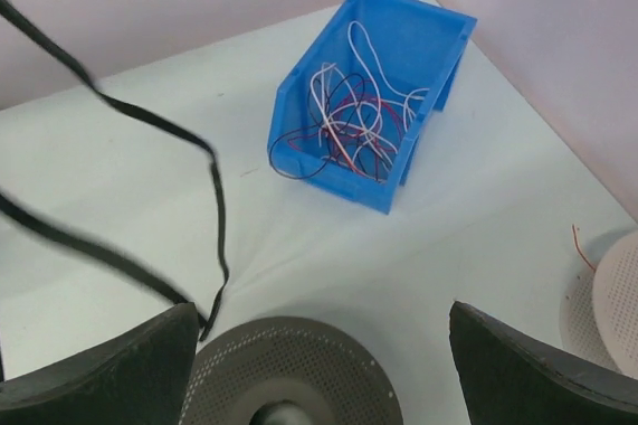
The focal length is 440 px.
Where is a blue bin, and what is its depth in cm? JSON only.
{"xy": [418, 38], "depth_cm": 53.8}
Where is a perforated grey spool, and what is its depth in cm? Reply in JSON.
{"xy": [296, 360], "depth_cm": 37.4}
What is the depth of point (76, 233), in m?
0.504
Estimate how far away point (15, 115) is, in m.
0.583
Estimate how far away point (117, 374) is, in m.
0.093
